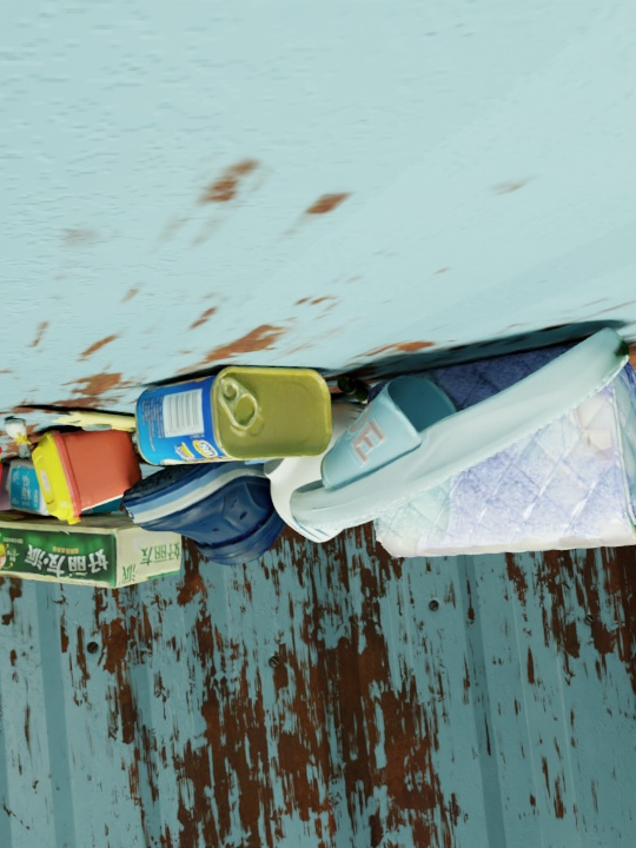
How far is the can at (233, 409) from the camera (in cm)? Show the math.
Edges: (136, 421), (331, 408)
True size ≈ 12.6 cm
Apparent size = √((331 − 136)² + (421 − 408)²) = 195 px
Focal length ≈ 1080 px
Depth = focal length × true size ÷ apparent size = 1080 × 12.6 ÷ 195 = 69.8 cm
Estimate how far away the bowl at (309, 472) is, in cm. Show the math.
Edges: (339, 401), (315, 542)
True size ≈ 11.6 cm
Apparent size = √((339 − 315)² + (542 − 401)²) = 143 px
Depth = focal length × true size ÷ apparent size = 1080 × 11.6 ÷ 143 = 87.6 cm
